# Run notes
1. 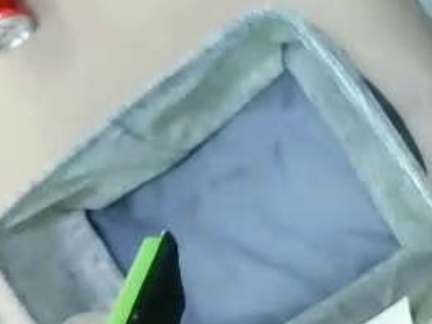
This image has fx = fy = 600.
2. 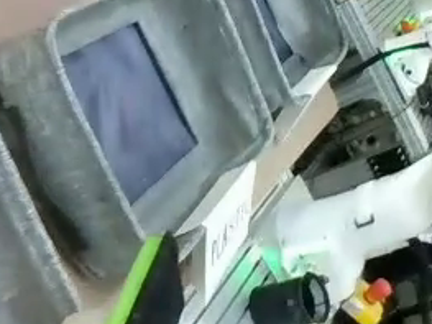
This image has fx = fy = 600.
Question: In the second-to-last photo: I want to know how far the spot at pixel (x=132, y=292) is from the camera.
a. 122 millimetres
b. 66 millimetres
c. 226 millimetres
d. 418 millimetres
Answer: a

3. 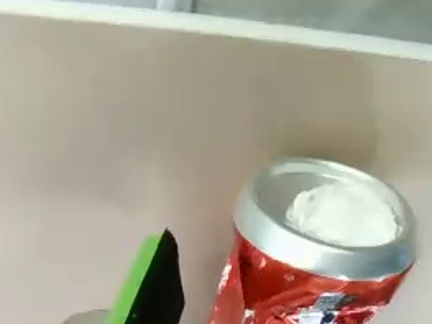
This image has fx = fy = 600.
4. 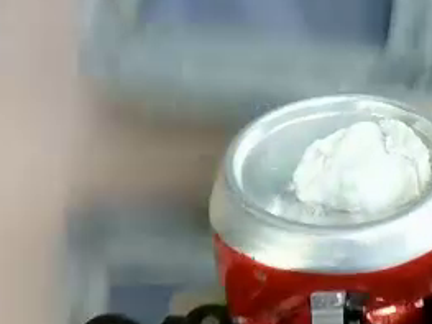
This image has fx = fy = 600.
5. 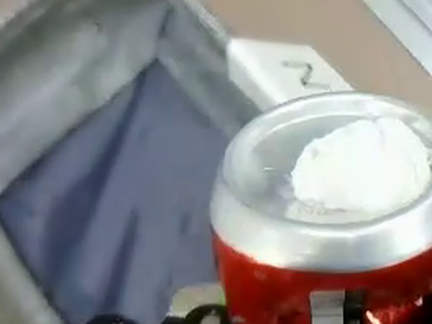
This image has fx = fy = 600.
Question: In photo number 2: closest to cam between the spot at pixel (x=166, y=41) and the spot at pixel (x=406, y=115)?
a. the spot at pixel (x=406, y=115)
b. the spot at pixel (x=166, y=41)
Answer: b

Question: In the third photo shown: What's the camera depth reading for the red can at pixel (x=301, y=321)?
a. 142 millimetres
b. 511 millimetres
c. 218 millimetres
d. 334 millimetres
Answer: a

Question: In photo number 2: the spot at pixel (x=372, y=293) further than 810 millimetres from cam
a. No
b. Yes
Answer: b

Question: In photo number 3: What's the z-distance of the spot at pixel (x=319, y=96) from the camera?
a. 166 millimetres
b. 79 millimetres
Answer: a

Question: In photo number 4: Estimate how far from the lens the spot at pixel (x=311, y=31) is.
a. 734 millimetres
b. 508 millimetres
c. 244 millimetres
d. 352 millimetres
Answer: d

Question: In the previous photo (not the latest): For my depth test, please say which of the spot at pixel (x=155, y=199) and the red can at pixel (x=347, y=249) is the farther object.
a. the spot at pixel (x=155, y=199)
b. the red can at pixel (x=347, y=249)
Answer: a

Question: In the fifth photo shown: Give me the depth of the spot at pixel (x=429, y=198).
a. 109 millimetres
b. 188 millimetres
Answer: a

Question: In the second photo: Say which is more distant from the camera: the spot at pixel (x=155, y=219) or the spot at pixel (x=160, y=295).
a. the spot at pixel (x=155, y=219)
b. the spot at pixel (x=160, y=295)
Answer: a

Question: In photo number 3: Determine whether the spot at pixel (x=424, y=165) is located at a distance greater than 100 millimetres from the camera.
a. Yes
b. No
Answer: a

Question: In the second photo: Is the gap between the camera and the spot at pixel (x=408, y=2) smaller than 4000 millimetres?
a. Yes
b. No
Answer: a

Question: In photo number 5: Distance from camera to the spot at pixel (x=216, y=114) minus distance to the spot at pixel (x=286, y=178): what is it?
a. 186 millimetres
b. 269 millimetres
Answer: b

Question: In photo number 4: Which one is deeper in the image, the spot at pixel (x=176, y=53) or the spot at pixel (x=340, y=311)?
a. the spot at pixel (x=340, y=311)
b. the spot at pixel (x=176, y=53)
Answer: b

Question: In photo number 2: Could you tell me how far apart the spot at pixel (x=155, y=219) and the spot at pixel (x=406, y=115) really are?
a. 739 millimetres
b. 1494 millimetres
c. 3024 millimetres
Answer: b

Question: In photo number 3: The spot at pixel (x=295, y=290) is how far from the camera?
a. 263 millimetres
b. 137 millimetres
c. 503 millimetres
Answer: b

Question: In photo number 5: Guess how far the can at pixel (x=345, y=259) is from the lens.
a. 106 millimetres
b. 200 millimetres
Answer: a

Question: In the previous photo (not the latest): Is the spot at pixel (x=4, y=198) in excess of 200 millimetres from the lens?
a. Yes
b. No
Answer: a

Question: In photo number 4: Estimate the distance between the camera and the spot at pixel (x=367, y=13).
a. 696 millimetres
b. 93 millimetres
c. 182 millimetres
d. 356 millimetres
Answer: d

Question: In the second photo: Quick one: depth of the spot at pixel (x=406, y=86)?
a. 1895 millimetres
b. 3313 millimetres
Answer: a

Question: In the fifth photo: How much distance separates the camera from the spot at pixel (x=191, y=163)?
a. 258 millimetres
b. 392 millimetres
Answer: b

